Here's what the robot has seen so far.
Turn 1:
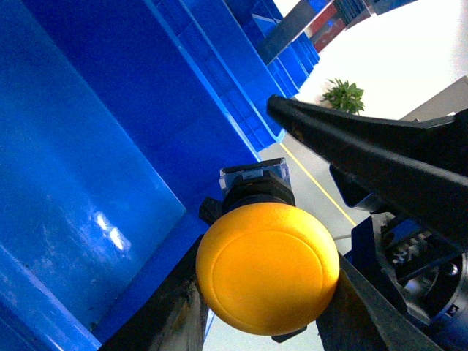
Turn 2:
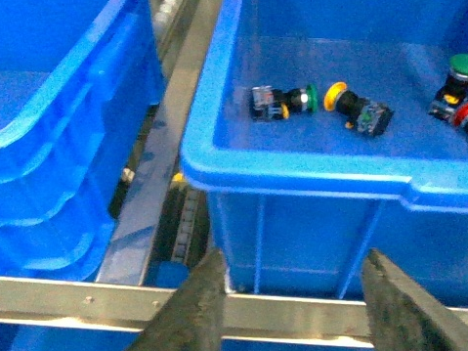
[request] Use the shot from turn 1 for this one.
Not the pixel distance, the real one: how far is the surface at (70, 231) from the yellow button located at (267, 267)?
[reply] 33.3 cm
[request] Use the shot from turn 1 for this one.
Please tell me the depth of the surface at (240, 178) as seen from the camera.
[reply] 10.4 cm
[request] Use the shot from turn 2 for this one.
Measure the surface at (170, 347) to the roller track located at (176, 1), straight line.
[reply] 69.8 cm
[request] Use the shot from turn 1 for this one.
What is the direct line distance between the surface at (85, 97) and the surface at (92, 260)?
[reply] 23.6 cm
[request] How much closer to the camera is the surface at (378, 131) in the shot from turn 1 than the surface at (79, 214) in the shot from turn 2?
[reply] 19.1 cm
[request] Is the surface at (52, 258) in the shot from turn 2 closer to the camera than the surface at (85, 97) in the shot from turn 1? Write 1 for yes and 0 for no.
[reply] 1
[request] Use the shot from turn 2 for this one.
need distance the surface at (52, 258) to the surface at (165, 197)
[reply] 11.2 cm
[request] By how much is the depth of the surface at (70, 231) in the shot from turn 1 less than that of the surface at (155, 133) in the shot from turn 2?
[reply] 10.6 cm
